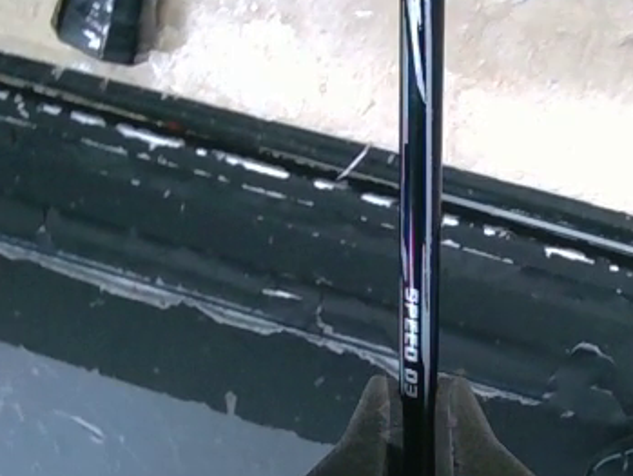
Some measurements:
Question: What is the distance between pixel <325, 326> and pixel <15, 166>, measured point to point?
A: 5 in
B: 3 in
Answer: A

Question: What is the distance between pixel <271, 49> and pixel <501, 68>, measured point to point?
A: 7 in
B: 2 in
C: 5 in
D: 3 in
Answer: D

Question: What is the distance between pixel <381, 293> and pixel <483, 59>, measured point to point?
A: 4 in
B: 7 in
Answer: A

Question: In this image, is pixel <325, 326> over 22 in away from the camera?
A: Yes
B: No
Answer: B

Question: Which has the larger distance to the camera, pixel <483, 59> or pixel <262, 166>?
A: pixel <483, 59>
B: pixel <262, 166>
Answer: B

Question: For this image, determine the depth of pixel <15, 166>.
A: 7 in
B: 4 in
C: 2 in
D: 13 in
Answer: D

